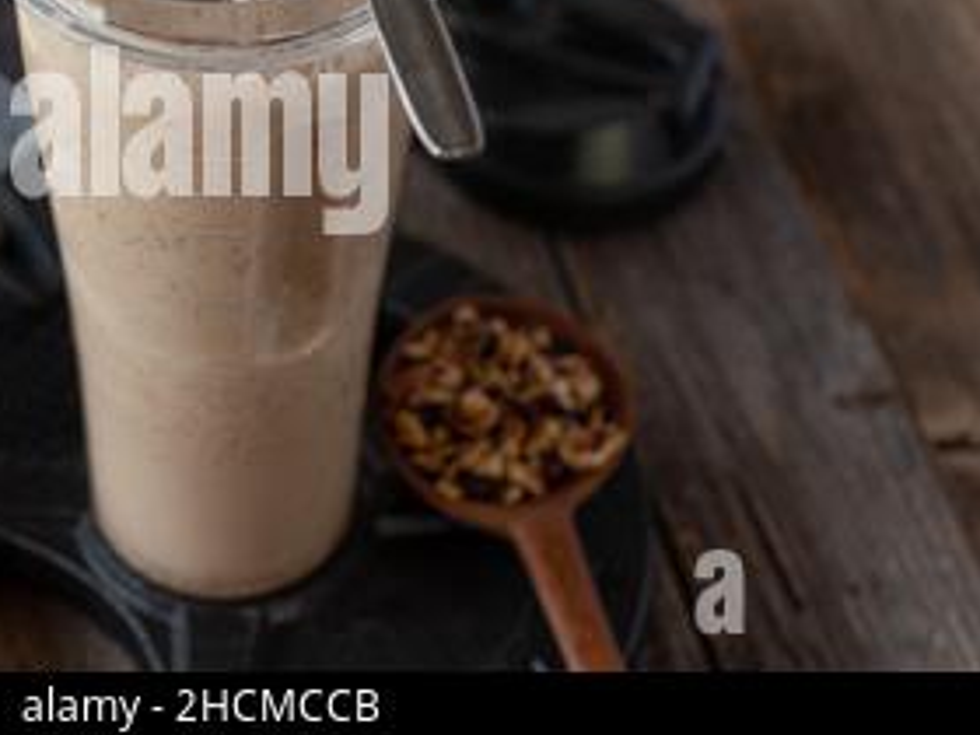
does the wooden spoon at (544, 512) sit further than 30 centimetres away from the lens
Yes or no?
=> yes
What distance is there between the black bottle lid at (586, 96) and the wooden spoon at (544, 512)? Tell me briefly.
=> Looks like 16.5 centimetres.
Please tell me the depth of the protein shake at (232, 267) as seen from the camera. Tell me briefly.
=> About 69.5 centimetres.
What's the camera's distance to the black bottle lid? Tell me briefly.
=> Looks like 89.1 centimetres.
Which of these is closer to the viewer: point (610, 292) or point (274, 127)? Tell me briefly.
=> Point (274, 127).
